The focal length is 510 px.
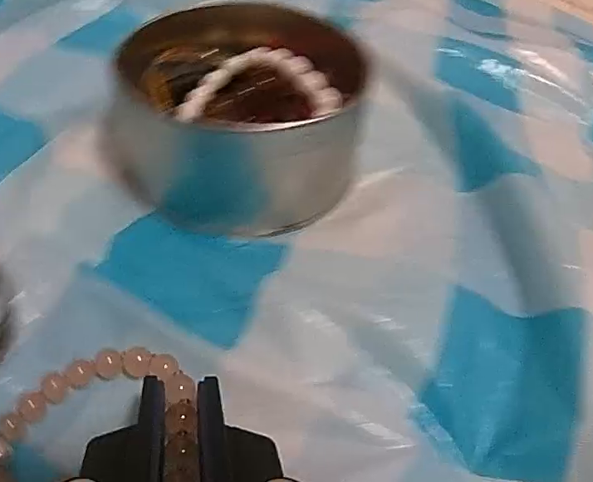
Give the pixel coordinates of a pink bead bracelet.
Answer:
(78, 372)

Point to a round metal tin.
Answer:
(237, 179)

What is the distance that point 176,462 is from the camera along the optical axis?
10.9 centimetres

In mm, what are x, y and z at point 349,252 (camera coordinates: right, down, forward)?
(18, 4, 170)

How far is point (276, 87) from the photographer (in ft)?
0.648

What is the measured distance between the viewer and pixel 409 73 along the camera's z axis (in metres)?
0.250

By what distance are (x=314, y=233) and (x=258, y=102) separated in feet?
0.204

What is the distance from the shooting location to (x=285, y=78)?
194 millimetres

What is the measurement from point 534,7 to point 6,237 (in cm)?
53.8

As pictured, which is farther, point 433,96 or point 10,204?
point 433,96

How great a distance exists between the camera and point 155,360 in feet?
0.433

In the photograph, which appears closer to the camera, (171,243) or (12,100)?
(171,243)

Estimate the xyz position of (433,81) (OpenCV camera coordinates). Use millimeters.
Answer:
(70, -77, 239)

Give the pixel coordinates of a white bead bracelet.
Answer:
(296,71)

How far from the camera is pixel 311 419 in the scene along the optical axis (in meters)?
0.127

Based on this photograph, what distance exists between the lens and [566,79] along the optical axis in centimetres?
30.7

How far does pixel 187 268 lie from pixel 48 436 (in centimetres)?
7.0

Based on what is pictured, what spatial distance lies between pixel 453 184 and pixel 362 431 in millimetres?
119

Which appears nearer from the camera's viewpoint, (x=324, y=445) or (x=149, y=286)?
(x=324, y=445)

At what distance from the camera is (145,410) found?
9.9cm
